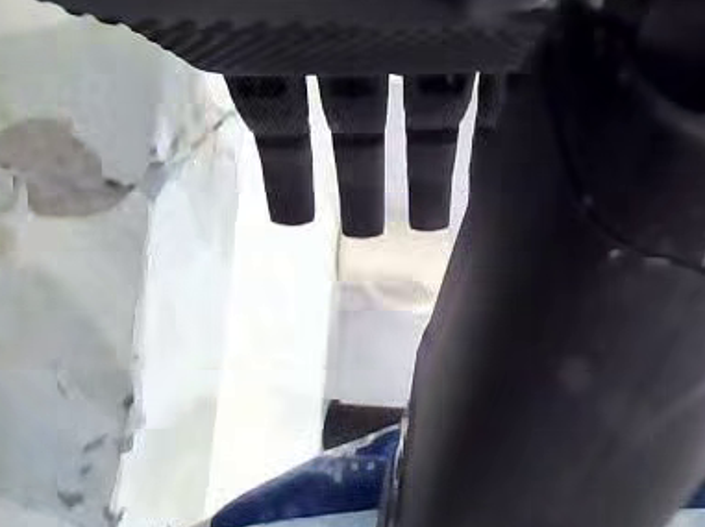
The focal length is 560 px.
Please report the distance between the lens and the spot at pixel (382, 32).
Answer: 7.2 cm
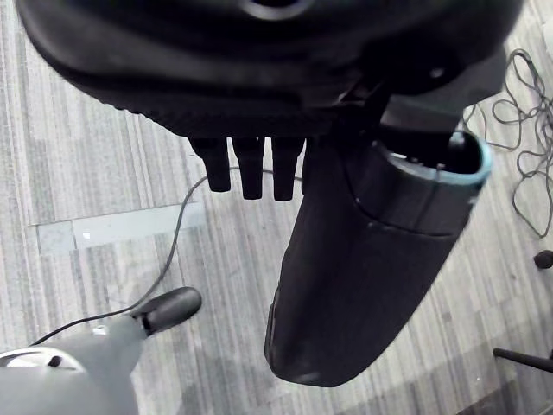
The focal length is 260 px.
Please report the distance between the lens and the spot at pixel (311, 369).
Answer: 9.0 cm
